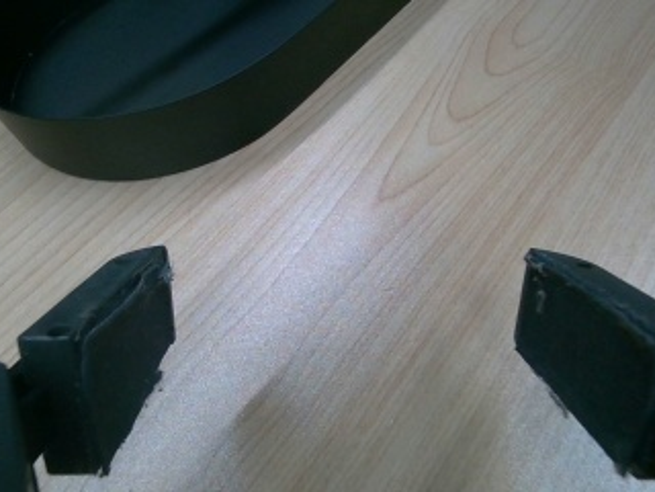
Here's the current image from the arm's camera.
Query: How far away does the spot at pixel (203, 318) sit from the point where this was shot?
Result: ~134 millimetres
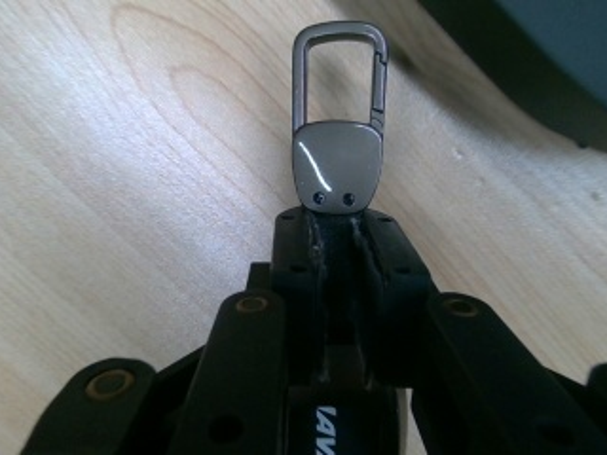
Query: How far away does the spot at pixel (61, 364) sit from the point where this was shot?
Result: ~131 millimetres
